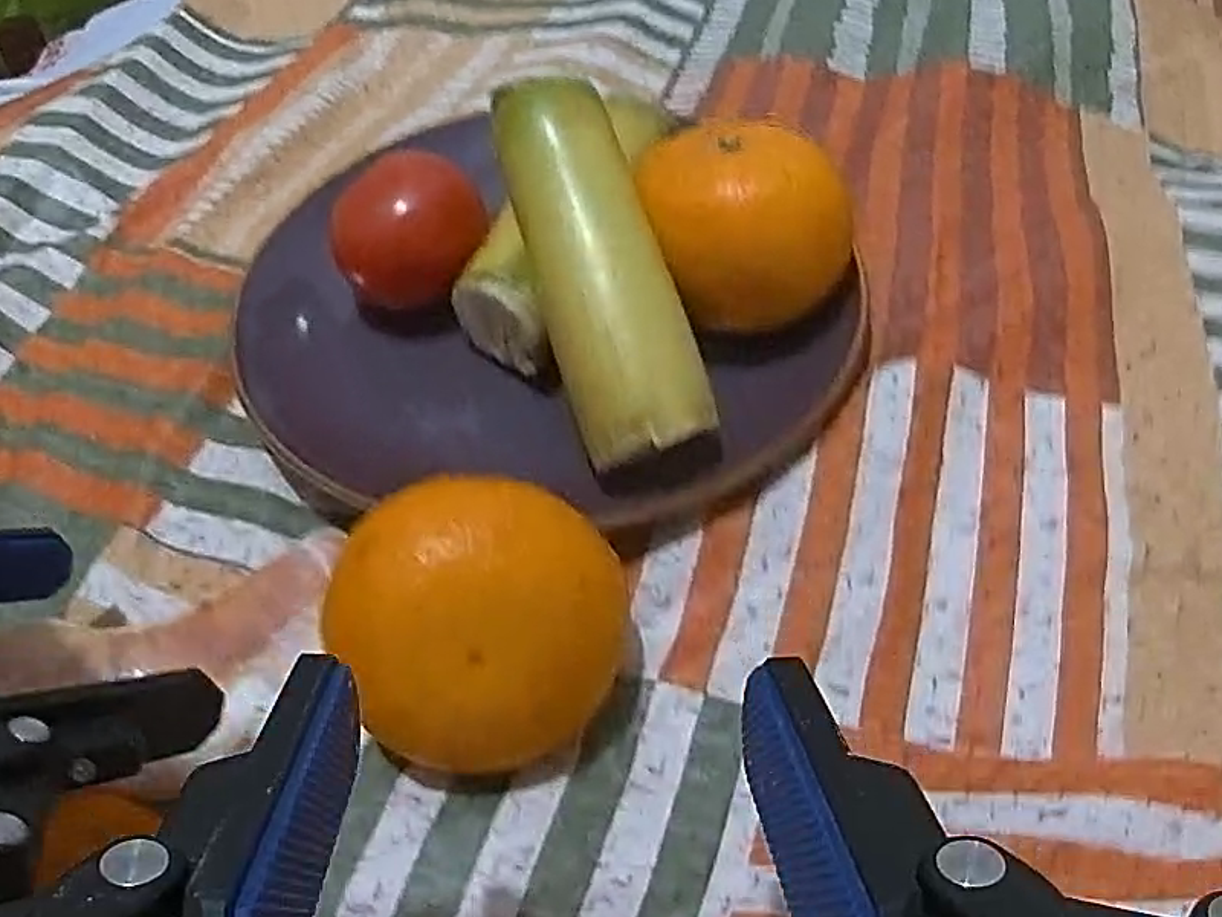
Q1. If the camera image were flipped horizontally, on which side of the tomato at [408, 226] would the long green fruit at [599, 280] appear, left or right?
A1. Left.

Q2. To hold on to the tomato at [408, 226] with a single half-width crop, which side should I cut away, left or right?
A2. Right.

